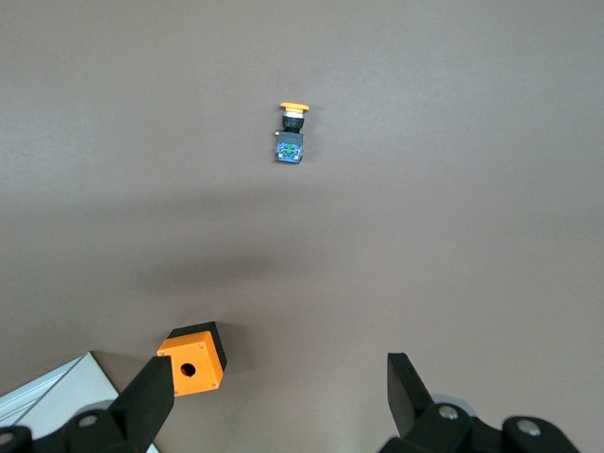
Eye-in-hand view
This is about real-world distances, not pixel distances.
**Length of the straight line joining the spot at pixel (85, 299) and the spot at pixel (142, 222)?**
6.2 inches

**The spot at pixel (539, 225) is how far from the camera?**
20.8 inches

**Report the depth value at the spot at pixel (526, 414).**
23.6 inches

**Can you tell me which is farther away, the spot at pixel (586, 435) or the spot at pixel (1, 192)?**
The spot at pixel (586, 435)

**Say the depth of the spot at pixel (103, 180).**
20.5 inches

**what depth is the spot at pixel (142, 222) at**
21.0 inches

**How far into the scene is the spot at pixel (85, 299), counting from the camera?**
22.0 inches

